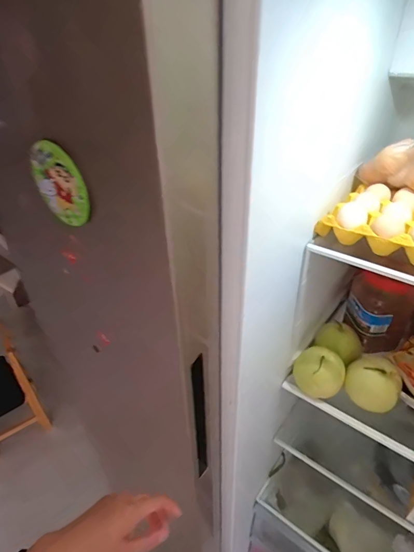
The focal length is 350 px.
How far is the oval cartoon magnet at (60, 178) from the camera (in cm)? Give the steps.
Edge pixels: (38, 140), (81, 226)
Actual size ~ 10.1 cm
Apparent size = sqrt((81 - 38)**2 + (226 - 140)**2) = 96 px
Depth = focal length * actual size / apparent size = 350 * 10.1 / 96 = 36.8 cm
